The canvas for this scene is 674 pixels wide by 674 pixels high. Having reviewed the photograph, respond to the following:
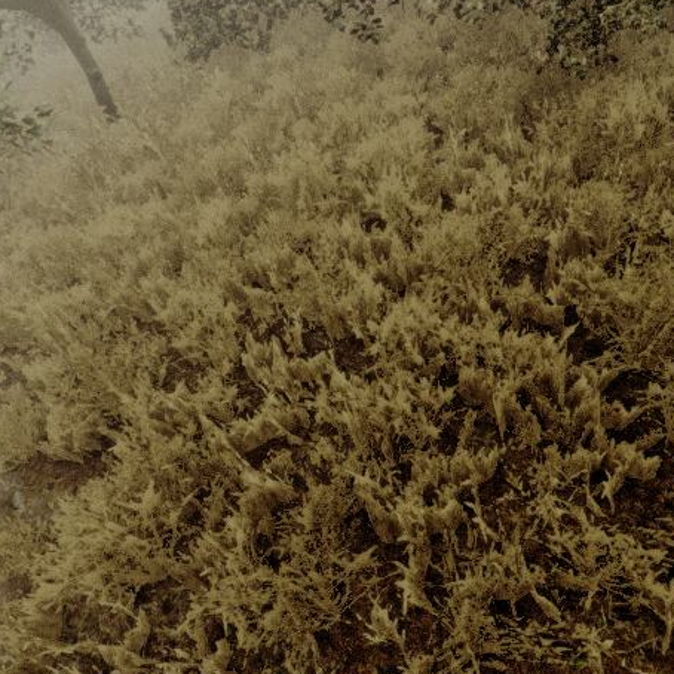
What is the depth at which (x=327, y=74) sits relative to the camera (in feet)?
20.7

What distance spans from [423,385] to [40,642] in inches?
92.9

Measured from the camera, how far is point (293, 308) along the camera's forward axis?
359cm

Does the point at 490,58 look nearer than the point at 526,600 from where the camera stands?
No

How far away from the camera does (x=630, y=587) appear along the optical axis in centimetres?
215

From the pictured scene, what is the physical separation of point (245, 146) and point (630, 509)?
17.3 ft

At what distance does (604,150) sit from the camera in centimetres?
381

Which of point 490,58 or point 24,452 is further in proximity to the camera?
point 490,58

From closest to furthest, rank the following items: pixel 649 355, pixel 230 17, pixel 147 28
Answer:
pixel 649 355 → pixel 230 17 → pixel 147 28

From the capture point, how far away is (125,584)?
8.89ft

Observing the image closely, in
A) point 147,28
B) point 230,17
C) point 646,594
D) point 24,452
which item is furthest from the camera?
point 147,28

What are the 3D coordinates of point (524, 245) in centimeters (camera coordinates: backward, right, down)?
(-380, 146, -71)

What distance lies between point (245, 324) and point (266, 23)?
737 cm

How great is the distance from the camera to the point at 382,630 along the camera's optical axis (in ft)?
7.09

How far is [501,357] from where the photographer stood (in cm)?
259

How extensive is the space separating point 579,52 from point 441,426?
176 inches

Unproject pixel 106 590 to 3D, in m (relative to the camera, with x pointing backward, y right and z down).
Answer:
(-2.19, -1.10, 1.20)

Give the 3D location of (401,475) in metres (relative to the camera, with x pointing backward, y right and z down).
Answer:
(-2.76, 0.36, 0.80)

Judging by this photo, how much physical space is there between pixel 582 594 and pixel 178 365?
309 centimetres

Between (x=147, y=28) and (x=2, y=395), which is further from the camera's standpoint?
(x=147, y=28)

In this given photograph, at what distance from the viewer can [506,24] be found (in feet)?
17.6

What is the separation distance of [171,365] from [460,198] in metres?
2.78

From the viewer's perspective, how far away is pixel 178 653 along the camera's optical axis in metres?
2.29
